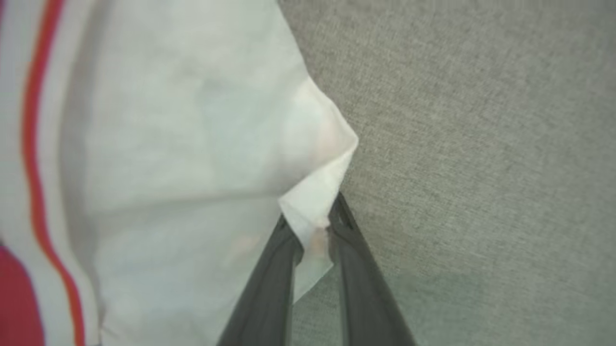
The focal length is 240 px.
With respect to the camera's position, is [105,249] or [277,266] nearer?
[277,266]

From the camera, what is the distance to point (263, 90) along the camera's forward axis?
0.261ft

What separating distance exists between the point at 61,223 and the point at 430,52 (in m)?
0.149

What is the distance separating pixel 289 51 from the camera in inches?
3.09

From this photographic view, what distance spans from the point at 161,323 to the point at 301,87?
0.108 m

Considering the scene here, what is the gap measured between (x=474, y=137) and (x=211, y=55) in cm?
10.0

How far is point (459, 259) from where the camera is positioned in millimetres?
100

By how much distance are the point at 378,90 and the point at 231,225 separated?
0.073 metres

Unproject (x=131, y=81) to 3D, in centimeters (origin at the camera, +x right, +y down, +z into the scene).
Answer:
(-5.9, -3.0, 7.7)

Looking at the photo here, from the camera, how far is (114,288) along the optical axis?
3.56 inches

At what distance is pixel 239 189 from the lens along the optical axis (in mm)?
86

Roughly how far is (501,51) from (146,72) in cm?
12.7

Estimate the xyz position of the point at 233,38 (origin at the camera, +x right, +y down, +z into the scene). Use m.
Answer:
(-0.024, -0.043, 0.075)

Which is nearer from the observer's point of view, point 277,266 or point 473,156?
point 277,266

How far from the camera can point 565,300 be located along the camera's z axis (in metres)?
0.112

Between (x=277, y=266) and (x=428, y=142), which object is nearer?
(x=277, y=266)

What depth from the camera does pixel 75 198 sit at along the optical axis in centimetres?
8.2

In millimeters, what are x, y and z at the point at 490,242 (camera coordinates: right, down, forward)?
(79, 30, 100)

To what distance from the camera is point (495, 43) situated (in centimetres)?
8.5

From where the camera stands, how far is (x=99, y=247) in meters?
0.087

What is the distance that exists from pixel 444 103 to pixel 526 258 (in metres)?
0.083
